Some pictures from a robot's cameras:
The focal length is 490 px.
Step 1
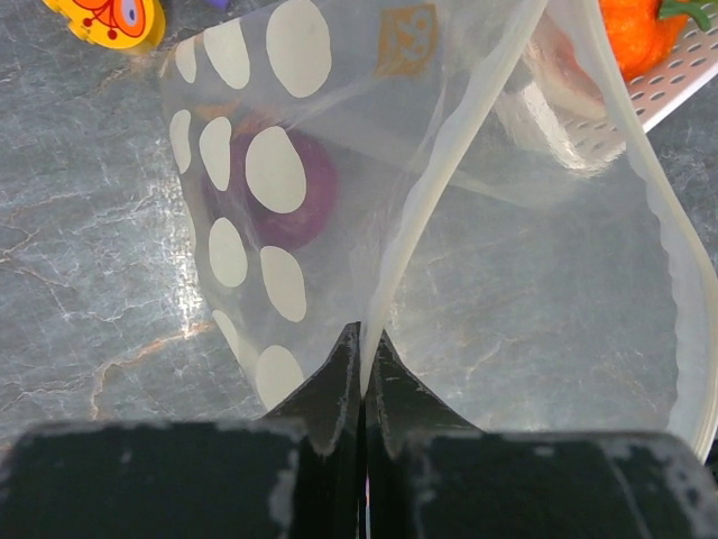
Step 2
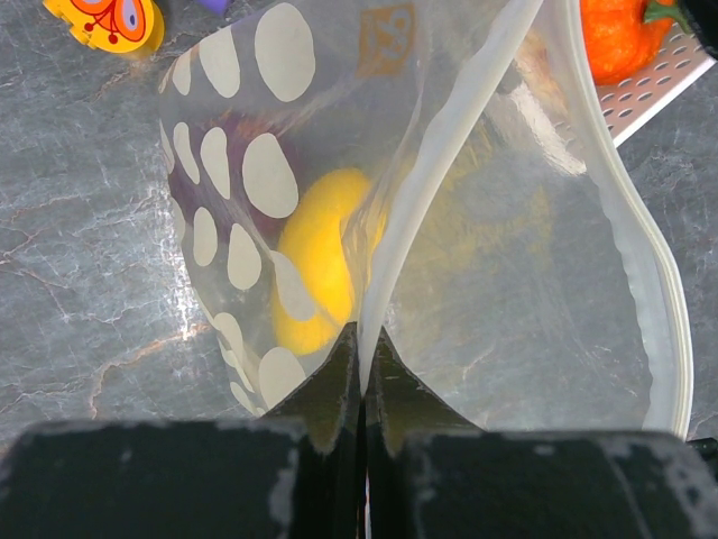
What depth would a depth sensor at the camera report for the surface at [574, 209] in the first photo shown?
35.5 centimetres

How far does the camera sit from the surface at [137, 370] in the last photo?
33.3 centimetres

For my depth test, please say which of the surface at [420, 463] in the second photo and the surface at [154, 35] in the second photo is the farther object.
The surface at [154, 35] in the second photo

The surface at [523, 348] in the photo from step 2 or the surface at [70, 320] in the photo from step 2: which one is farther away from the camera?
The surface at [523, 348] in the photo from step 2

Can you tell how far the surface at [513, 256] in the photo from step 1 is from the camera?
36.1 centimetres

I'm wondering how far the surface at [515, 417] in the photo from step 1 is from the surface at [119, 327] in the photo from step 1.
31.4 centimetres

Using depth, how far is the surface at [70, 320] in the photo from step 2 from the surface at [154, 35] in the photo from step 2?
18.4 centimetres

